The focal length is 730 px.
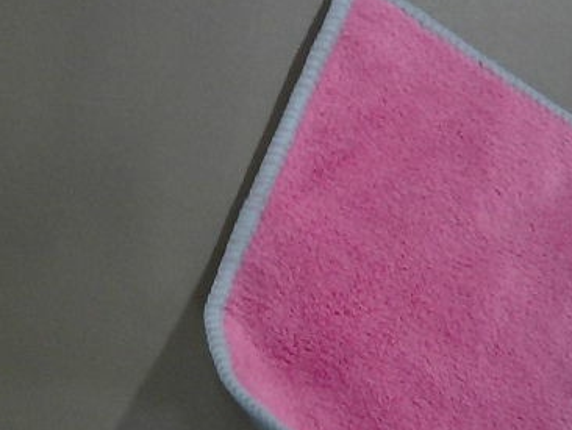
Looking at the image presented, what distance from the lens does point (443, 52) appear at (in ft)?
0.85

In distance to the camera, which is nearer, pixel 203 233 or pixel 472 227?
pixel 203 233

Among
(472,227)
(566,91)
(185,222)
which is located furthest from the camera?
(566,91)

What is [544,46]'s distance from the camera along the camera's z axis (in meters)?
0.28

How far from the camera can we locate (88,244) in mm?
213

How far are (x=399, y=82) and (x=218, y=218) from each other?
0.08 meters

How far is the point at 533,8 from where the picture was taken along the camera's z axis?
0.28 meters

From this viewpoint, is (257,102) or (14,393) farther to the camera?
(257,102)

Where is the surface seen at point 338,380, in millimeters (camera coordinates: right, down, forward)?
(17, 54, 235)

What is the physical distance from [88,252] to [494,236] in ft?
0.47

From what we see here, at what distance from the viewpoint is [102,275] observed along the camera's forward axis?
0.21m

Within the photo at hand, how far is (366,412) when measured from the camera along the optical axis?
0.782 feet

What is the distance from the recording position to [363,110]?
0.809ft

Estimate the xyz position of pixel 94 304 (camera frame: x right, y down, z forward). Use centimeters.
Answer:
(-5.5, 2.5, 21.3)

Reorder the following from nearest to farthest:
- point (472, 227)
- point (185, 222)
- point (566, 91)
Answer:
point (185, 222) < point (472, 227) < point (566, 91)

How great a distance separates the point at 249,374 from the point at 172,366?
2.3 cm

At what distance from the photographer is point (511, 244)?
26.6 centimetres

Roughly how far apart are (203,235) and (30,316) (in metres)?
0.05

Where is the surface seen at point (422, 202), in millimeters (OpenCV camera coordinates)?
(48, -4, 251)

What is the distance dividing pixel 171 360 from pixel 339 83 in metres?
0.10

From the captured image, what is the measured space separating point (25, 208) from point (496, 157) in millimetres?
161

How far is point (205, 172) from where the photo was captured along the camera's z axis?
0.23 m
